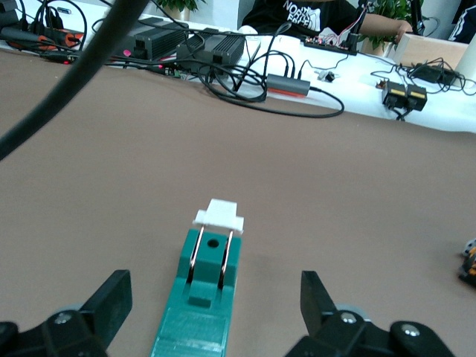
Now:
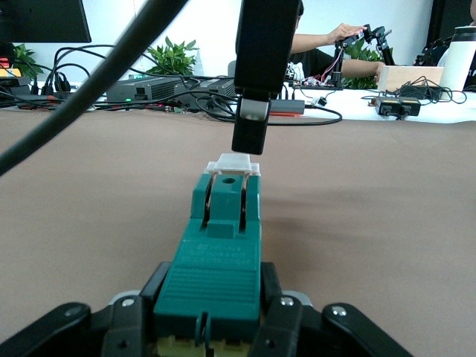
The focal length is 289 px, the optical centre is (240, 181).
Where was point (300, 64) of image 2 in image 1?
[317, 10]
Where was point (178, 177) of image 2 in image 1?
[170, 185]
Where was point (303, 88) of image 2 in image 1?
[314, 48]
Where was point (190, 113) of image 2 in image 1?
[190, 78]
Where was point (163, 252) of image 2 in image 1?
[150, 287]
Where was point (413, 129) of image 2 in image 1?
[410, 136]
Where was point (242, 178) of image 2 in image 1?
[225, 240]
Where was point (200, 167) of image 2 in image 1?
[194, 170]
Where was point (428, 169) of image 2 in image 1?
[405, 200]
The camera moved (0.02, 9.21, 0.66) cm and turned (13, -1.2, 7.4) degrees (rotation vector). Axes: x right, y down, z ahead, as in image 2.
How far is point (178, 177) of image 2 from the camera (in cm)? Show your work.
In image 1: (170, 185)
Lens distortion: small
Corrected for the turn = (170, 185) rotated by (-13, 1.2, -7.4) degrees = (180, 261)
Shift in y = 261 - 177 = 84 px
Pixels from centre = 261 - 181 = 80 px
Depth = (focal length * move down - pixels from centre * move ahead) / shift = (289 * 9.21 - 80 * 0.66) / 84 = (2661.69 - 52.8) / 84 = 2608.89 / 84 = 31.1 cm
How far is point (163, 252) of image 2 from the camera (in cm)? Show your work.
In image 1: (150, 287)
Lens distortion: small
Corrected for the turn = (150, 287) rotated by (-13, 1.2, -7.4) degrees = (166, 381)
Shift in y = 381 - 252 = 129 px
Pixels from centre = 381 - 181 = 200 px
Depth = (focal length * move down - pixels from centre * move ahead) / shift = (289 * 9.21 - 200 * 0.66) / 129 = (2661.69 - 132) / 129 = 2529.69 / 129 = 19.6 cm
